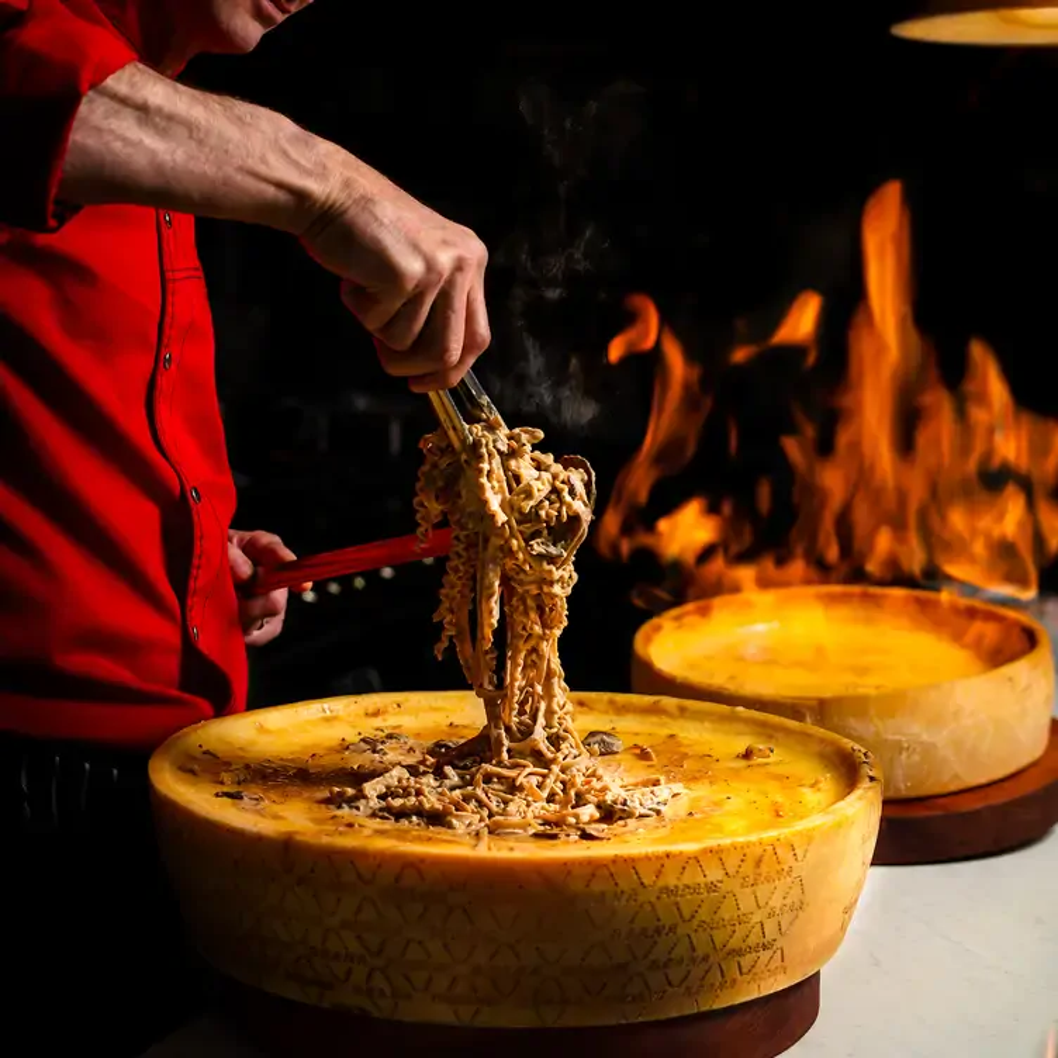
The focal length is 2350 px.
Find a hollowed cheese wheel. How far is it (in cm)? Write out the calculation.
Position in the image: (522, 895)
Edges: (173, 867), (865, 867)
Apparent size = 865 - 173 = 692 px
Actual size ~ 41.0 cm
Depth = focal length * actual size / apparent size = 2350 * 41.0 / 692 = 139.2 cm
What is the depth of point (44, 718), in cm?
156.6
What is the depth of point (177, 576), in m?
1.64
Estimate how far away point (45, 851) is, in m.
1.58
